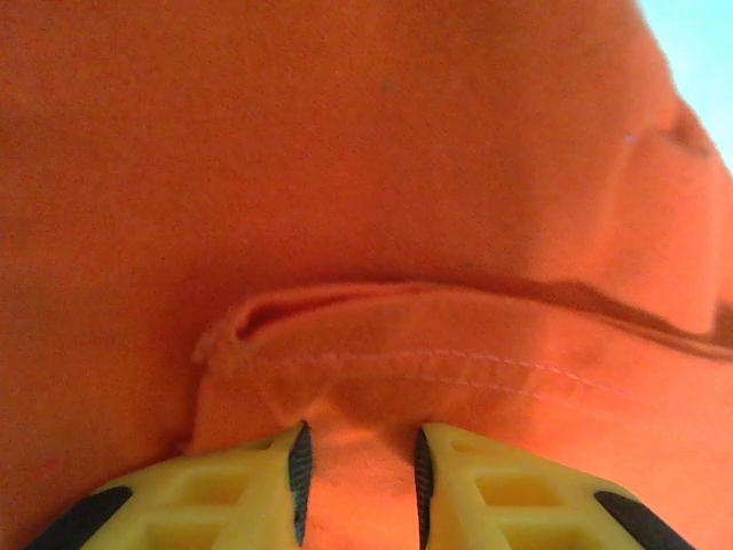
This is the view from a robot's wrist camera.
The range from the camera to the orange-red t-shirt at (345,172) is 75 millimetres.
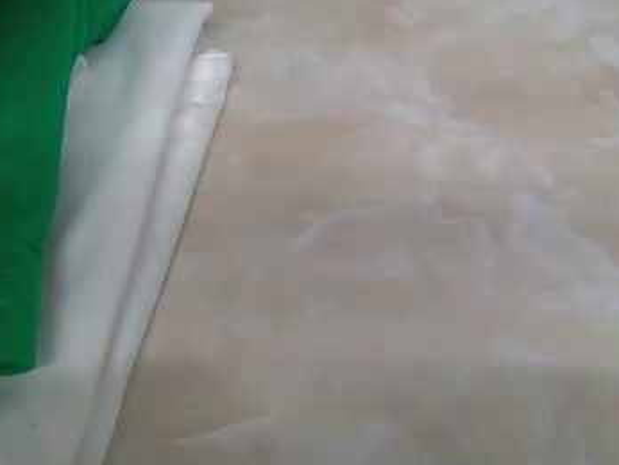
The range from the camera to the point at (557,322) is 177 millimetres.
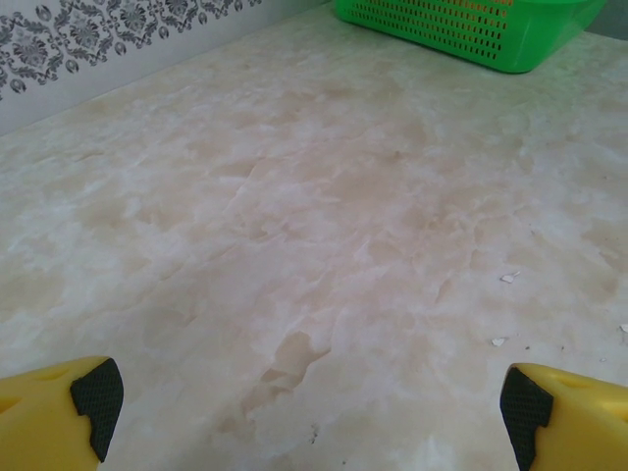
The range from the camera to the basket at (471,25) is 434 millimetres.
